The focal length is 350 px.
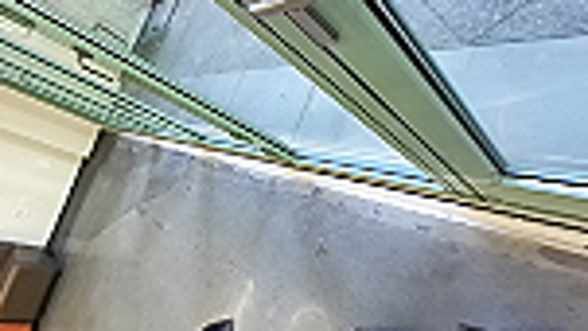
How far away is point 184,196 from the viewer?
2.55m

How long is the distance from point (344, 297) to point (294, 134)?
2.947ft

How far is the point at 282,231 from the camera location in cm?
176.8

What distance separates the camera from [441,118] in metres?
0.69

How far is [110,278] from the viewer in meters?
2.89

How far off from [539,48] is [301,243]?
118.9cm

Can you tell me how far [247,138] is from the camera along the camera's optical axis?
64.23 inches

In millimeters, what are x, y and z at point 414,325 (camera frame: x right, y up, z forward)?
(414, -549, 1194)

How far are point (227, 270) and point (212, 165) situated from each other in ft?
2.58

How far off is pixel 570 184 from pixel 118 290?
293.6cm

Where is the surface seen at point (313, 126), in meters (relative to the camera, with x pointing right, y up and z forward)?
(0.102, 0.204, 1.844)

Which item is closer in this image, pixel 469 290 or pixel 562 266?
pixel 562 266

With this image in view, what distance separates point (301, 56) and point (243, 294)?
148.6 centimetres

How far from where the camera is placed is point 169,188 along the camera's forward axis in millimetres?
2746

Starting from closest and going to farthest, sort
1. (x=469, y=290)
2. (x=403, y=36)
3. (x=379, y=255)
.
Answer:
(x=403, y=36) → (x=469, y=290) → (x=379, y=255)

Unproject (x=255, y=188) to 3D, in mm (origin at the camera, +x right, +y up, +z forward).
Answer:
(-225, -136, 2037)

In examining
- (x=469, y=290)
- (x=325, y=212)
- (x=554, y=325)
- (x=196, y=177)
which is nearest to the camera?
(x=554, y=325)

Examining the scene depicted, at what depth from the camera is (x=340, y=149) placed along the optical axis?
1656 mm

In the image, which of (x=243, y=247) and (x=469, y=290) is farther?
(x=243, y=247)

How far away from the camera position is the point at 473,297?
1106 millimetres

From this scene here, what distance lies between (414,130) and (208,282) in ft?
5.41

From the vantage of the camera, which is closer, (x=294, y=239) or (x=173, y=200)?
(x=294, y=239)

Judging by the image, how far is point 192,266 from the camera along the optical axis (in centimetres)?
218.7
